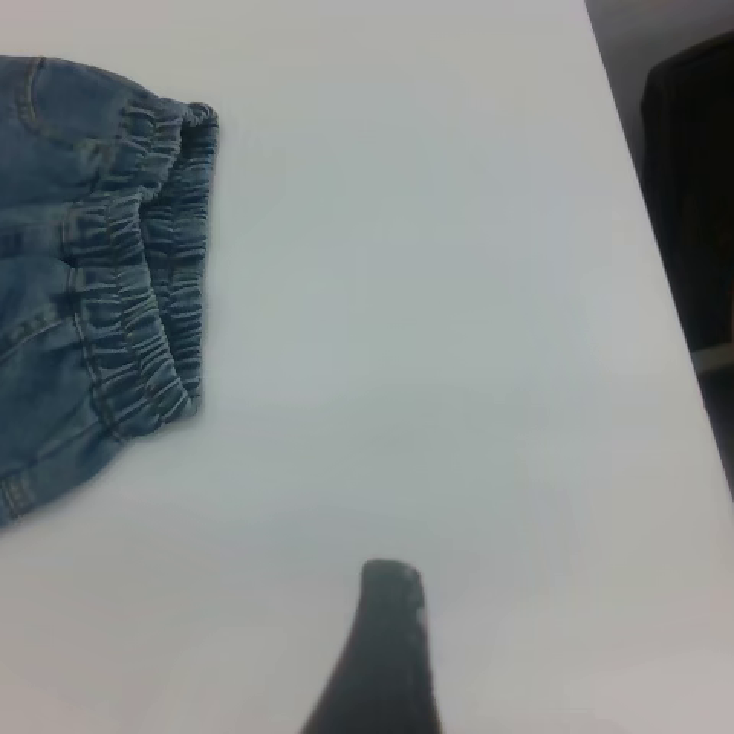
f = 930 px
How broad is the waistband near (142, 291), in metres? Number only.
0.069

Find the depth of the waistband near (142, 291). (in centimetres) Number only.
49.2

